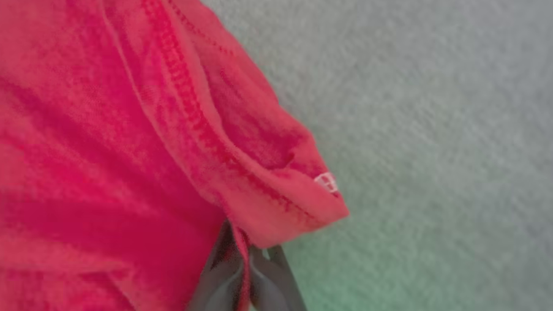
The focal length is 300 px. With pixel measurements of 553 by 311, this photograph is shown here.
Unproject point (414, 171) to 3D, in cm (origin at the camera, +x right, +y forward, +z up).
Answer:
(5.4, 12.6, -0.6)

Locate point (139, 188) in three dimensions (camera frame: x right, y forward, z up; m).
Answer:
(-0.054, 0.113, -0.013)

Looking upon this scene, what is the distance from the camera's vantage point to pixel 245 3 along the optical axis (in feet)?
0.407

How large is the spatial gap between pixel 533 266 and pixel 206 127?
142 mm

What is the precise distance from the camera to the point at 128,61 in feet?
0.372

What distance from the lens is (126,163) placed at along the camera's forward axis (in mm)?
113

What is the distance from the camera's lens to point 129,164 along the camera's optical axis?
113 millimetres

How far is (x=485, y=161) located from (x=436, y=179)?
0.93 inches

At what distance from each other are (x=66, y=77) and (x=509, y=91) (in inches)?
7.31

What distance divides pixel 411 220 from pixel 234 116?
0.079 metres

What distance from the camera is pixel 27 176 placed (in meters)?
0.111

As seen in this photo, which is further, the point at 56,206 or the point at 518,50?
the point at 518,50

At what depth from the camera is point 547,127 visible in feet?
0.461

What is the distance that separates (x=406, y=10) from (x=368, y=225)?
0.297 feet

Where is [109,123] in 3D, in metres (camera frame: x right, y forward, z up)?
(-0.066, 0.115, 0.013)

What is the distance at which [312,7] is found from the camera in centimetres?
12.8

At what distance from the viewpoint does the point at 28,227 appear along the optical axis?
4.21 inches

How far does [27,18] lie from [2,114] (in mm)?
43

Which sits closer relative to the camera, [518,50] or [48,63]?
[48,63]

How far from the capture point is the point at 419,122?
12.9 cm
